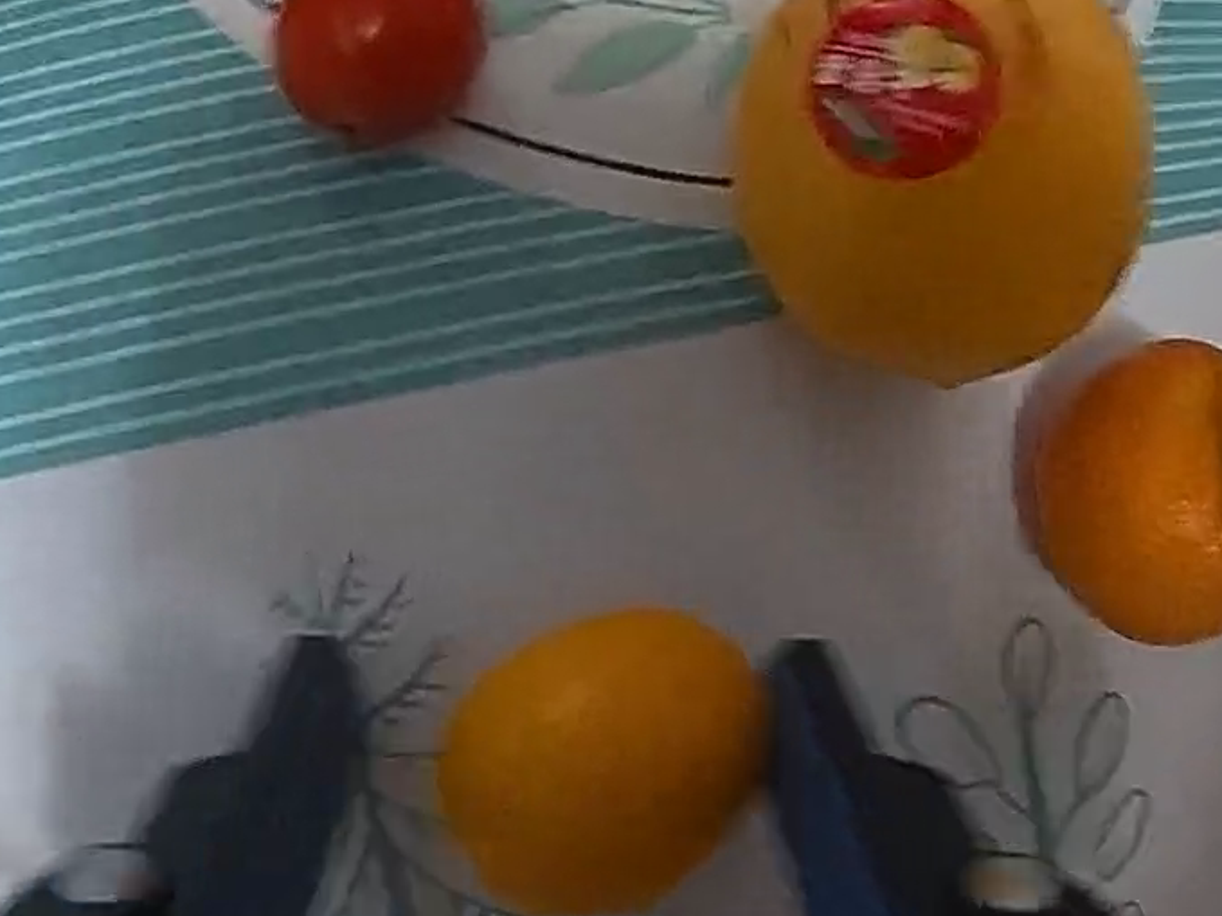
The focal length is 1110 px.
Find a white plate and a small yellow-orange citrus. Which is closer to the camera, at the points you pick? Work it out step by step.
White plate: at (641, 17), depth ≈ 15.7 cm
Small yellow-orange citrus: at (602, 758), depth ≈ 10.5 cm
Compare the depths: 10.5 < 15.7
Closer: small yellow-orange citrus
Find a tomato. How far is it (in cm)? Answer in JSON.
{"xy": [378, 33], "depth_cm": 12.6}
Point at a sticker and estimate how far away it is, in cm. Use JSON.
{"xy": [943, 144], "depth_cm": 10.4}
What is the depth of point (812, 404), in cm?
14.5
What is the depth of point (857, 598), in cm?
13.9
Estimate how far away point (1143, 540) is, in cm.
11.9
